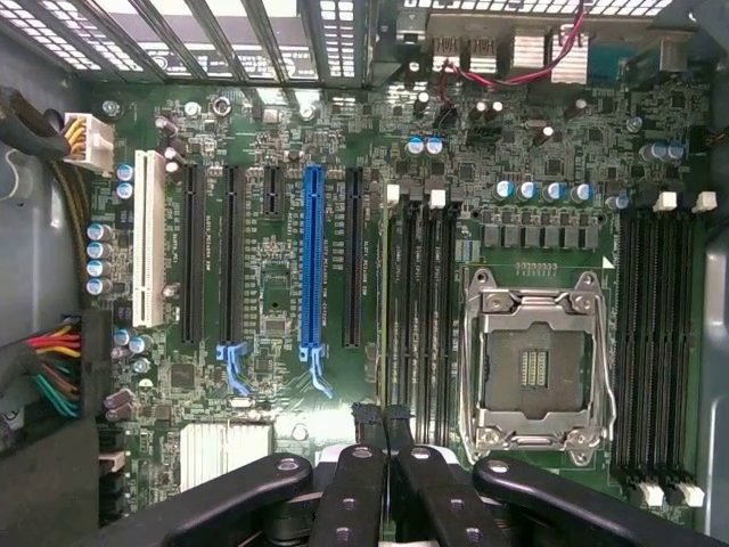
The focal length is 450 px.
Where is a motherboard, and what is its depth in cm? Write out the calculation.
Position in the image: (399, 244)
Opposite edges: (94, 290), (699, 302)
Apparent size = √((699 − 94)² + (302 − 290)²) = 605 px
True size ≈ 31.2 cm
Distance = focal length × true size / apparent size = 450 × 31.2 / 605 = 23.2 cm
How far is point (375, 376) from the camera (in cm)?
23.2
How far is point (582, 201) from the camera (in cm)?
22.7
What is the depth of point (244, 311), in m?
0.231
